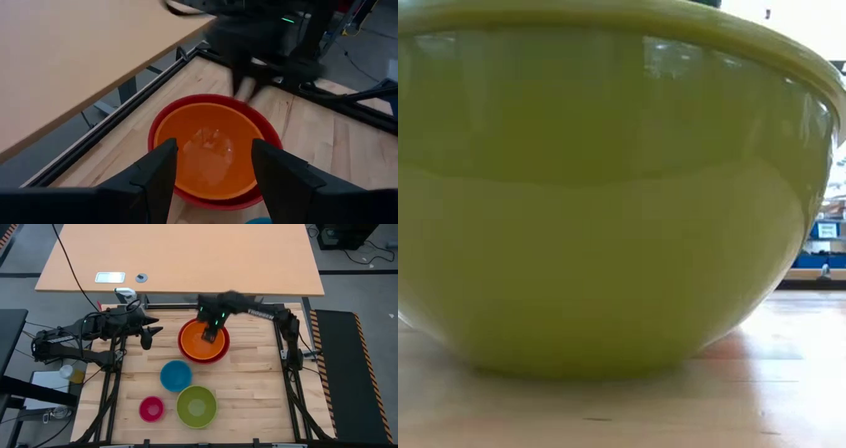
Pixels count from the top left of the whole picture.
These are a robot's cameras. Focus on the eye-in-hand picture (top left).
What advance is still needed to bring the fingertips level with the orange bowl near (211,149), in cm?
31.3

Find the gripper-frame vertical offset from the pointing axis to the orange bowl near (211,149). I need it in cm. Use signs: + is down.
18.1

